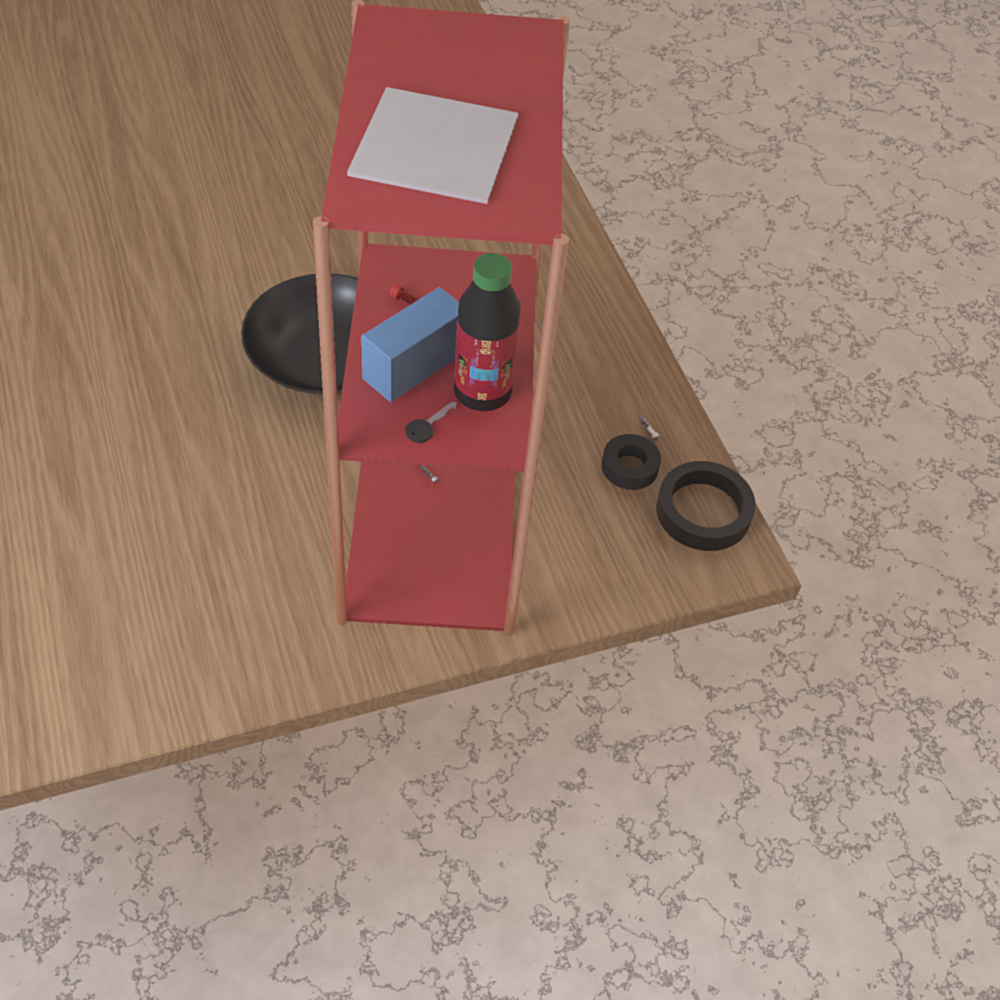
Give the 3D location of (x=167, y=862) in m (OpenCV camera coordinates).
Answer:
(-0.514, 0.561, 2.099)

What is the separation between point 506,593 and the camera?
1.366 m

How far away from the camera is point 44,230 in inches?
64.81

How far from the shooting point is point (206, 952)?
202.0 centimetres

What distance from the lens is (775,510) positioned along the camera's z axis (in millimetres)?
2592

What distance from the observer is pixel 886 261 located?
3038 mm

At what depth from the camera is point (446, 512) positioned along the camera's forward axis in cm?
142.2

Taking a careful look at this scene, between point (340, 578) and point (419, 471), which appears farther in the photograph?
point (419, 471)

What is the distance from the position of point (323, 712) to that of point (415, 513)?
24.4cm

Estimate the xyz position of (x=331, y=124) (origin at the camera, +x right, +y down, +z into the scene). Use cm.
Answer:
(-22.4, -49.9, 180.3)

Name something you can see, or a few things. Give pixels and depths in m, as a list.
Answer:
- tile [434, 145]: 0.981 m
- key [424, 426]: 1.154 m

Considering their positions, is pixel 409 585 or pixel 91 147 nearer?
pixel 409 585

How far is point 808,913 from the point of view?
2.116 meters

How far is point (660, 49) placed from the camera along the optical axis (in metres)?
3.468

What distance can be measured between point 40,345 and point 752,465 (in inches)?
59.66

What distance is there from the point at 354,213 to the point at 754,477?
180.8 centimetres

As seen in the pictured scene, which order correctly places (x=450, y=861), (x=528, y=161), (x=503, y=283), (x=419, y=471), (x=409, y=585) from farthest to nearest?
(x=450, y=861) > (x=419, y=471) > (x=409, y=585) > (x=503, y=283) > (x=528, y=161)

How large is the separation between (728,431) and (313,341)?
1.327m
